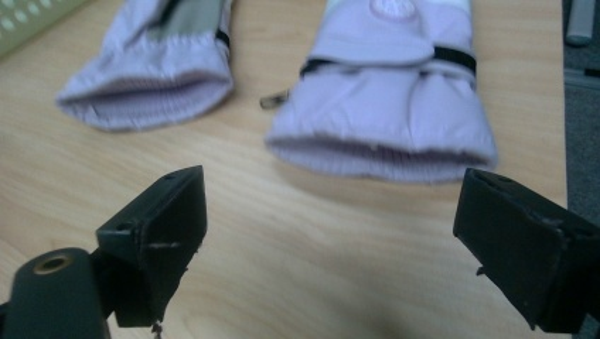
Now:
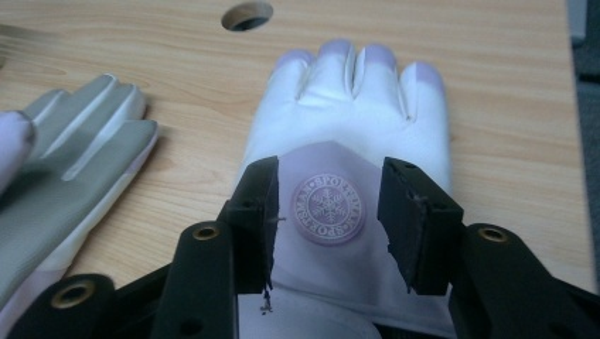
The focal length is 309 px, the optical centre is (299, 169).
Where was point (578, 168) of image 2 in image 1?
[560, 21]
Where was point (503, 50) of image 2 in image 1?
out of view
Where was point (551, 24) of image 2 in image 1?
out of view
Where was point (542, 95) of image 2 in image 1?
out of view
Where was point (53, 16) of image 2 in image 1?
out of view
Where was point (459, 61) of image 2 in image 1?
out of view
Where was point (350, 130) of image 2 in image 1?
out of view
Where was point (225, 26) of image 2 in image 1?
out of view
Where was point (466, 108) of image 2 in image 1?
out of view
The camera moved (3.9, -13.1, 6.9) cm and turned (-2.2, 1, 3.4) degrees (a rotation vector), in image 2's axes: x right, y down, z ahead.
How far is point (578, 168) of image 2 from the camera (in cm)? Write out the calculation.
Same point in image 1: (560, 21)
Lens distortion: small
Without the rotation = (560, 21) rotated by (2.2, -1, -3.4) degrees = (546, -7)
Shift in y = -7 − 168 = -175 px
Pixels from centre = -7 − 169 = -176 px
Depth = (focal length × move down − pixels from centre × move ahead) ÷ shift = (309 × (-13.1) − (-176) × 6.9) ÷ (-175) = (-4047.9 − (-1214.4)) ÷ (-175) = -2833.5 ÷ (-175) = 16.2 cm
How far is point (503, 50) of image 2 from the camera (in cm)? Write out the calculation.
Same point in image 1: out of view, so can't triangulate
Depth by eye ≈ 21.3 cm
